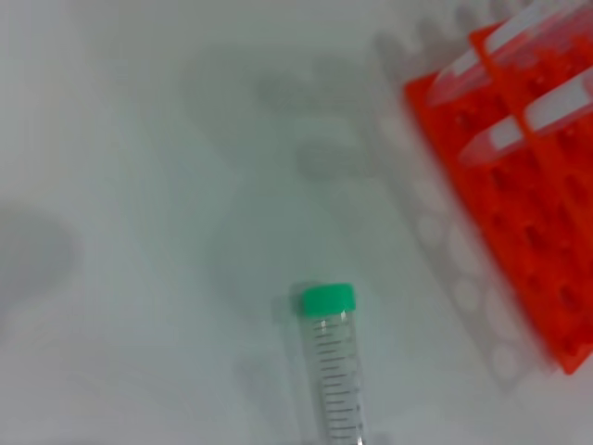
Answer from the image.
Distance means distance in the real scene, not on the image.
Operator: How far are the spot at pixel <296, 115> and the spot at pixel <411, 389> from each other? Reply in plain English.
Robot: Straight-line distance, the spot at pixel <296, 115> to the spot at pixel <411, 389>: 12.9 centimetres.
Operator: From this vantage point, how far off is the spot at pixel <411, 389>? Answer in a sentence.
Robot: Seen from the camera, the spot at pixel <411, 389> lies at a depth of 24.0 centimetres.
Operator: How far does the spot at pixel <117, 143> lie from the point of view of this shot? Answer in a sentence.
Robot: The distance from the camera to the spot at pixel <117, 143> is 20.6 centimetres.
